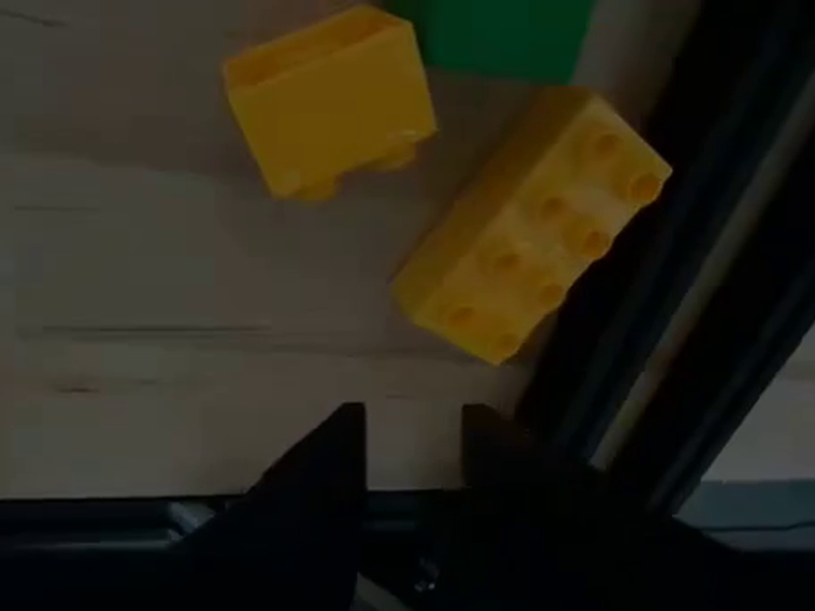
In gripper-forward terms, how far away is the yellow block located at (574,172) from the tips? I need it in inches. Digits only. 1.6
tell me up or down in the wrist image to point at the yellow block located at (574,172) up
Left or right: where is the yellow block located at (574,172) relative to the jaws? right
